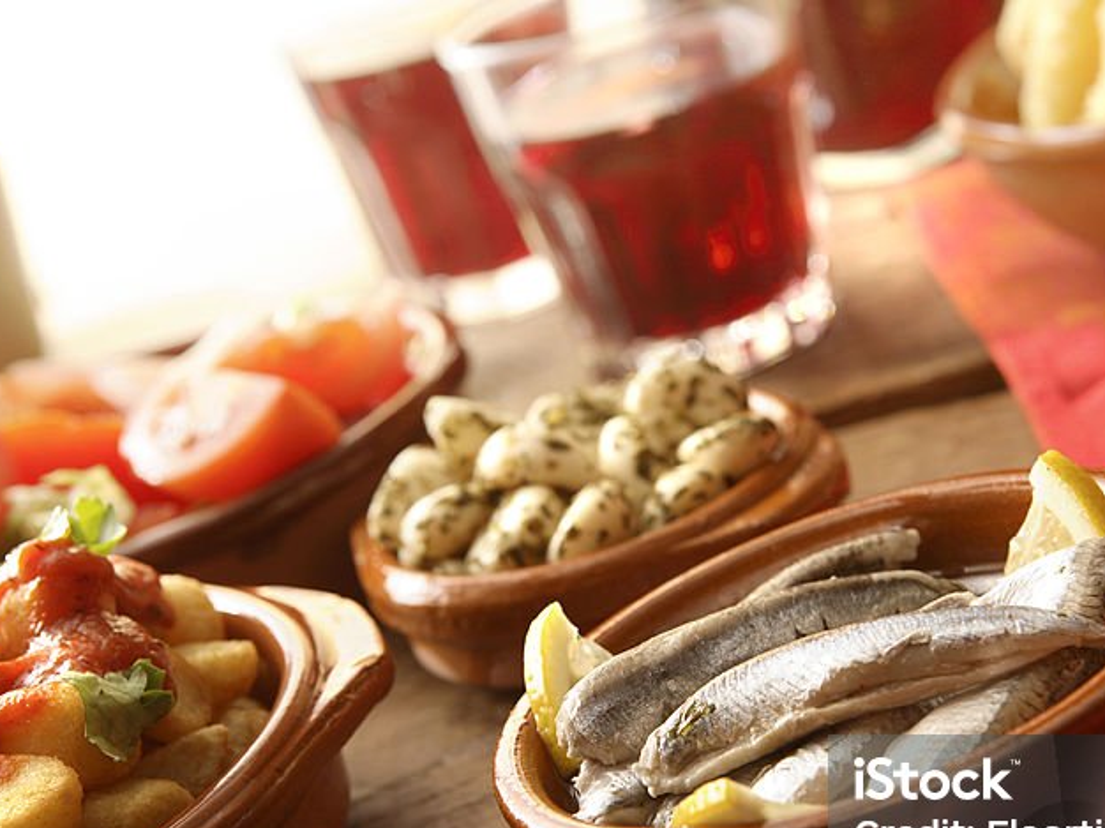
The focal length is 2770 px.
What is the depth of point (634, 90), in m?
0.739
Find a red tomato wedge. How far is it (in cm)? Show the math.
Location: (225, 435)
Opposite edges: (124, 449), (336, 419)
Apparent span = sqrt((336 - 124)^2 + (449 - 419)^2) = 214 px
Real span: about 5.3 cm
Distance = focal length * real span / apparent span = 2770 * 5.3 / 214 = 68.6 cm
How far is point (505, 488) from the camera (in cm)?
62.8
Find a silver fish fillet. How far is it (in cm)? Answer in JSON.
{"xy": [848, 684], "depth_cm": 49.2}
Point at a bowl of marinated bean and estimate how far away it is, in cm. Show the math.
Location: (578, 507)
Opposite edges: (360, 579), (819, 424)
Apparent span = sqrt((819 - 360)^2 + (579 - 424)^2) = 484 px
Real span: about 10.9 cm
Distance = focal length * real span / apparent span = 2770 * 10.9 / 484 = 62.4 cm
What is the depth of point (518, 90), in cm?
74.5
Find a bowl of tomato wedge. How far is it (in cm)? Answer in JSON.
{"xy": [147, 449], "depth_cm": 70.4}
